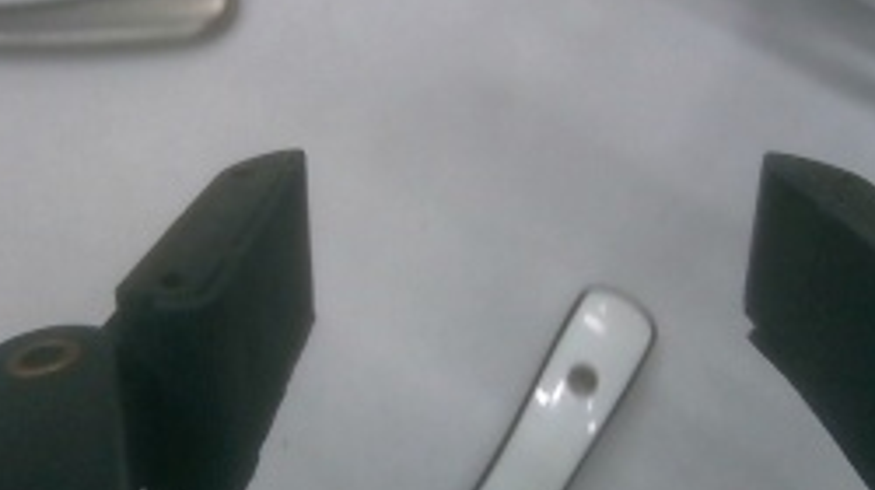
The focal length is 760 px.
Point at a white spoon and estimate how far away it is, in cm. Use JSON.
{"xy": [540, 432], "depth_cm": 15.3}
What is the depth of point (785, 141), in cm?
16.6
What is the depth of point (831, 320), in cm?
8.3
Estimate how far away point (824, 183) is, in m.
0.09
